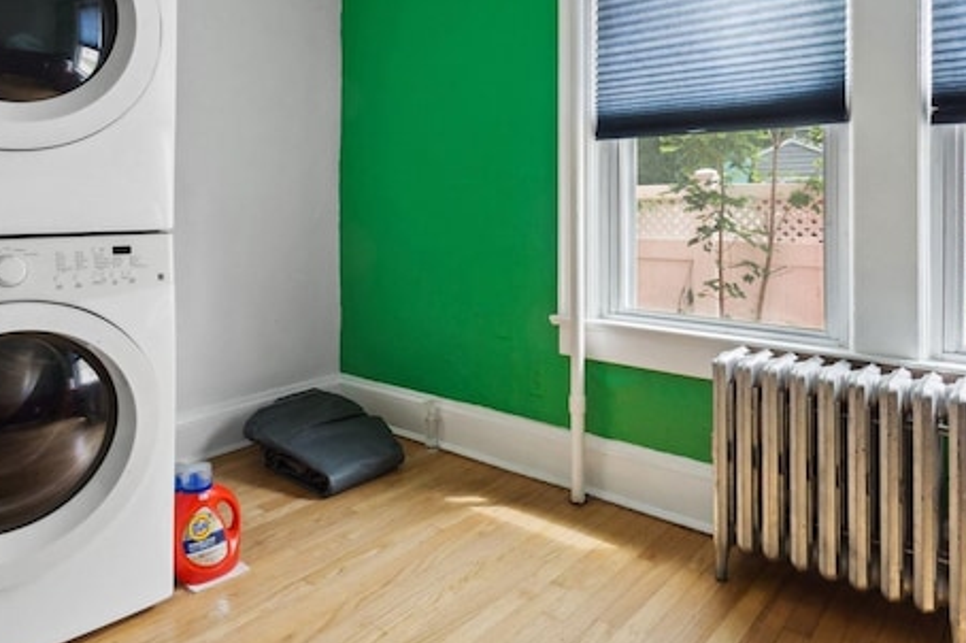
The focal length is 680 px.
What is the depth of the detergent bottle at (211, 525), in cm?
173.5
